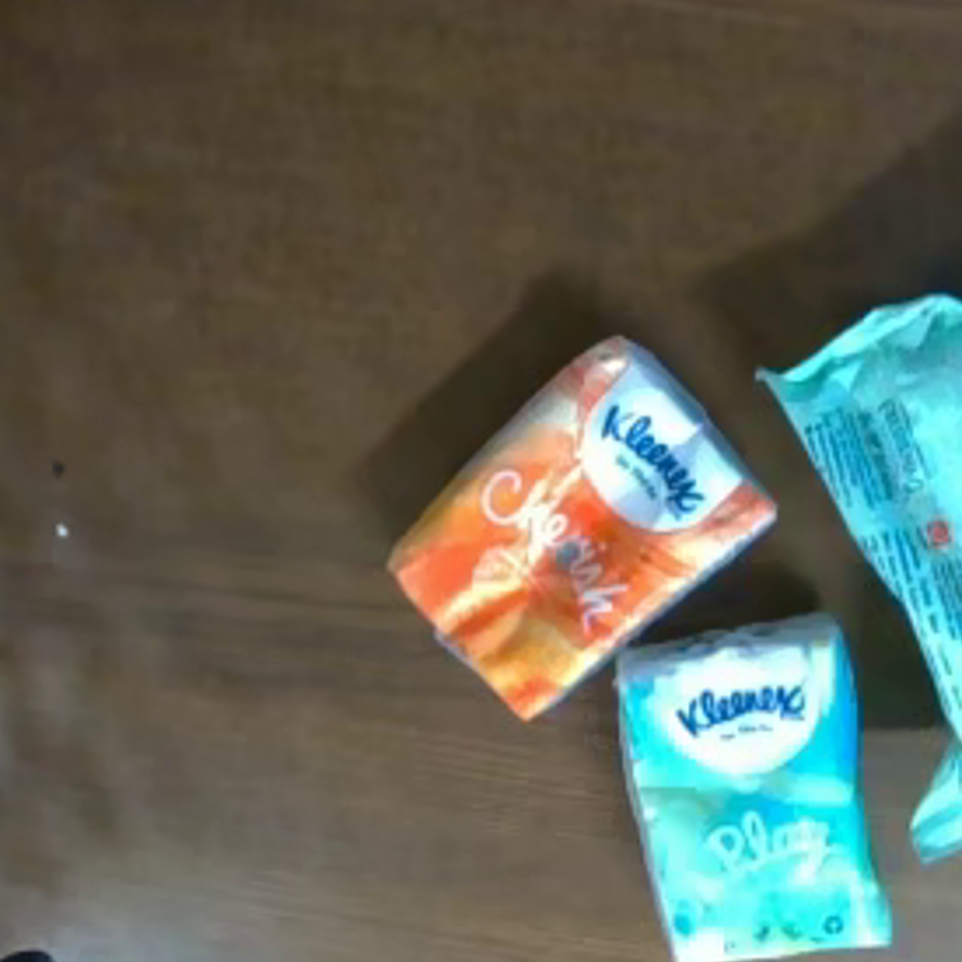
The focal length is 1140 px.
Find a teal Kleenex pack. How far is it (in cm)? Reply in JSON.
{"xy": [736, 697], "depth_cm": 25.1}
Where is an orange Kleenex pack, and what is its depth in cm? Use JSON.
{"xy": [606, 501], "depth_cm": 25.1}
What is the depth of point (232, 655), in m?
0.290
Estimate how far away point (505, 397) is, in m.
0.272
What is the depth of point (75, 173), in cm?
27.1
